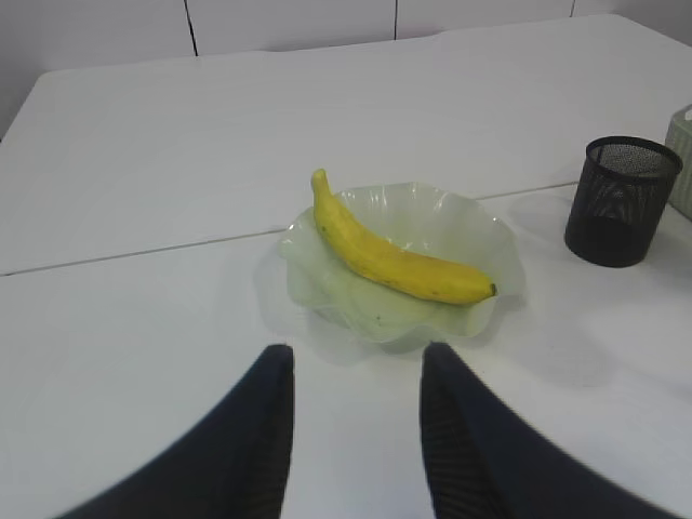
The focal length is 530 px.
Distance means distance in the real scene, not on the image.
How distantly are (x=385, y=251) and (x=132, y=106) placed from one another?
1.901 ft

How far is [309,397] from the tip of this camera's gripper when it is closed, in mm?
319

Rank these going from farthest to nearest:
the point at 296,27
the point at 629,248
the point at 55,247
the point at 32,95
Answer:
the point at 296,27 > the point at 32,95 > the point at 55,247 > the point at 629,248

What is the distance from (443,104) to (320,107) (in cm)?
19.5

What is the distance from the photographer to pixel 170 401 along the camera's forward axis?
0.426m

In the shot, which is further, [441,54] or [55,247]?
[441,54]

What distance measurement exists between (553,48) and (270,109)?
1.822 feet

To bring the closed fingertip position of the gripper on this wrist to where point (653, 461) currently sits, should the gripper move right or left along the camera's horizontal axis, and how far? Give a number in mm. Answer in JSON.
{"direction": "right", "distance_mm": 211}

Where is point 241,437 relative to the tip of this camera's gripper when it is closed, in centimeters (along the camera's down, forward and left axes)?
(-0.2, -4.0, 1.8)

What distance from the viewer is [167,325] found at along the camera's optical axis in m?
0.491

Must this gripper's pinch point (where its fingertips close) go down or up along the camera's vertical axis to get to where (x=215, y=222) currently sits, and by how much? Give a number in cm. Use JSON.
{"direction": "up", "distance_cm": 5.4}

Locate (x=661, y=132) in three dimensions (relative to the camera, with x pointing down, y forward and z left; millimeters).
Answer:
(-151, 746, -436)

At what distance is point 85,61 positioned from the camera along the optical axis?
101.5 centimetres

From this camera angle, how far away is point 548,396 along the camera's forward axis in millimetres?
419

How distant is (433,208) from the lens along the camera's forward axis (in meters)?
0.552

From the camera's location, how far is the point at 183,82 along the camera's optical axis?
948 millimetres

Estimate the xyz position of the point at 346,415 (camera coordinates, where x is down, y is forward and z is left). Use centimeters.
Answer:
(13.4, 41.0, 0.1)

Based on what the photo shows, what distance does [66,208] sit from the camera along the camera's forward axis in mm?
651

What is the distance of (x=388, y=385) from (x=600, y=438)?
158 mm

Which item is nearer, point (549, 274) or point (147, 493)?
point (147, 493)

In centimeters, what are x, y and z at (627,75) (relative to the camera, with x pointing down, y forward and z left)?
(-27.9, 90.1, -47.0)

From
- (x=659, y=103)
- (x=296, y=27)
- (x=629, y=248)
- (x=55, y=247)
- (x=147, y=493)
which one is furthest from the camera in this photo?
(x=296, y=27)

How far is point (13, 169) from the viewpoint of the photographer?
728mm

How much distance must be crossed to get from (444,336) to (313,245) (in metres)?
0.165

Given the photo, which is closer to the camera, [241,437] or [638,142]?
[241,437]

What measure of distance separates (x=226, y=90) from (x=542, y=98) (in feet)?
1.708

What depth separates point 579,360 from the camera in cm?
44.5
